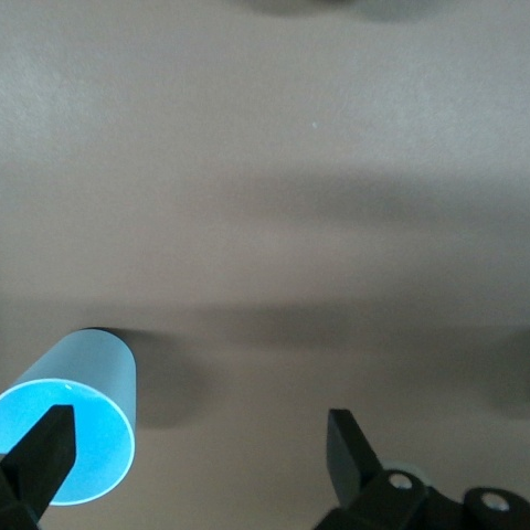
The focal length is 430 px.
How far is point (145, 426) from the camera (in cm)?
31.2
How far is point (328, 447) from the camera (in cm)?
14.8
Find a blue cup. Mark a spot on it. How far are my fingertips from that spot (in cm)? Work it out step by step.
Where the fingertips would meet: at (201, 431), depth ≈ 16.4 cm
Blue cup: at (86, 372), depth ≈ 22.3 cm
Ahead = object depth - fingertip depth = 22.3 - 16.4 = 5.9 cm
Right of the fingertips ≈ -6.4 cm
Down from the fingertips ≈ -0.8 cm
Distance = √(ahead² + right² + down²) = √(5.9² + (-6.4)² + (-0.8)²) = 8.7 cm
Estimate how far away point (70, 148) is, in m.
0.254
